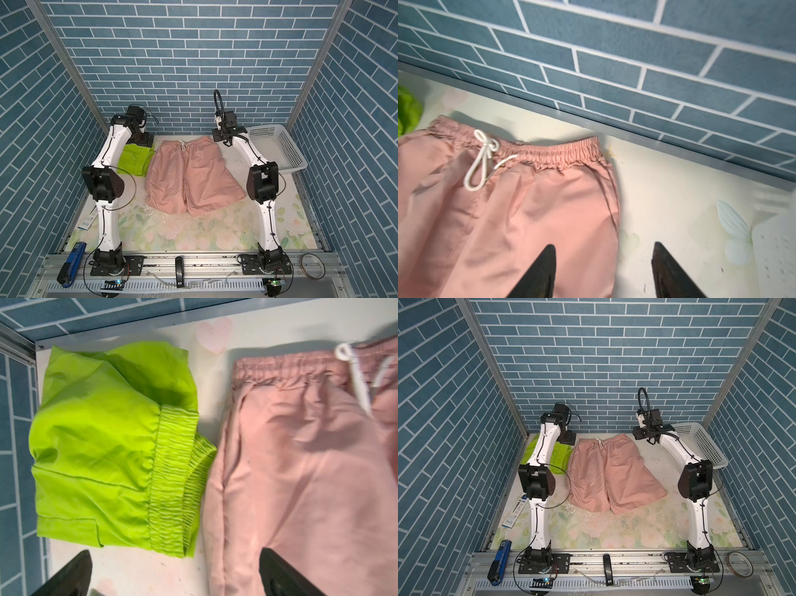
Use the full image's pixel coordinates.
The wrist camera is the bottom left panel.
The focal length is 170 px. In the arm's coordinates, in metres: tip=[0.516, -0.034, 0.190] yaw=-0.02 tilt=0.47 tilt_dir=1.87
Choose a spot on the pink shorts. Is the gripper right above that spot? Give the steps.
Pink shorts: pixel (307, 476)
Spot straight below the gripper: (189, 495)
Offset right in the image ≈ 0.152 m
Offset up in the image ≈ 0.026 m
Image right, in the arm's axes = (cos(yaw), sin(yaw)) = (cos(-0.02), sin(-0.02)) = (1.000, -0.020)
Image up, in the arm's axes = (-sin(yaw), cos(yaw)) = (0.020, 1.000)
Move = offset right · image right + offset up · image up = 0.152 · (1.000, -0.020) + 0.026 · (0.020, 1.000) = (0.153, 0.023) m
Target = tip + move = (0.516, -0.034) + (0.153, 0.023) = (0.669, -0.011) m
Distance to move = √(0.153² + 0.023²) = 0.155 m
Lined up (within 0.02 m)? 0.155 ≥ 0.02, so no
